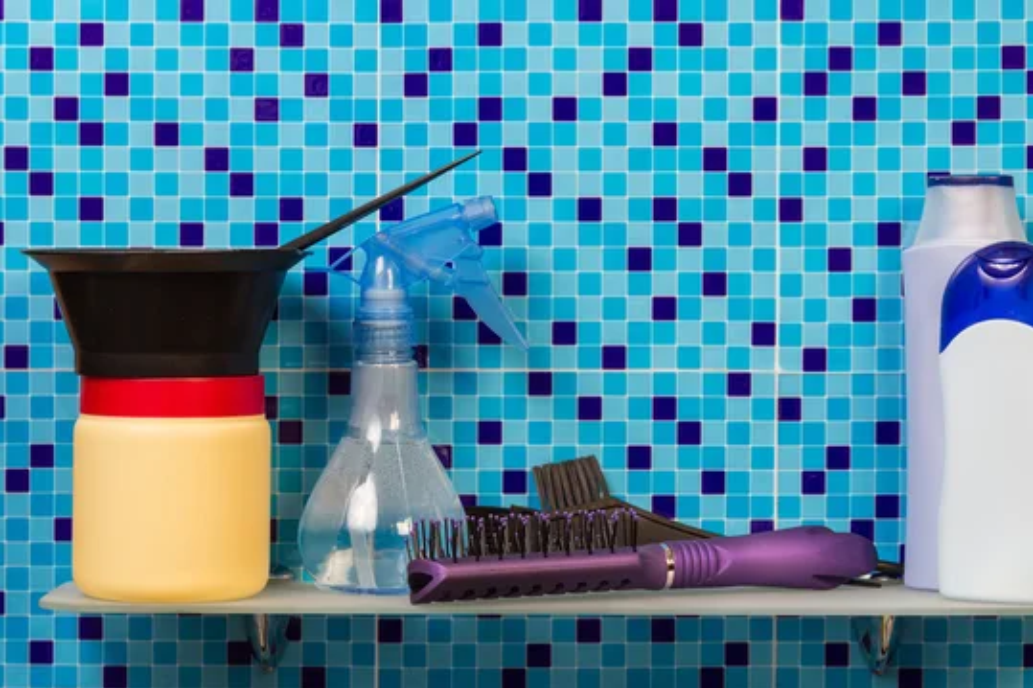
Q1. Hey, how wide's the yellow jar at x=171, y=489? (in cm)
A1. 9.4 cm wide.

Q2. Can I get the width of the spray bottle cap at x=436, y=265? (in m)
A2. The spray bottle cap at x=436, y=265: about 0.074 m.

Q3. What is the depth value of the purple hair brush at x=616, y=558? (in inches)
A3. I'd estimate 41.5 in.

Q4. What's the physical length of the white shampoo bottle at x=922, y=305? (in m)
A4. 0.206 m, roughly.

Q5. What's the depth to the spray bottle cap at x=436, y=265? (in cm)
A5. Around 111.7 cm.

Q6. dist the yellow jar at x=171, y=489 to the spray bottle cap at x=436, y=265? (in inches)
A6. Somewhere around 7.0 in.

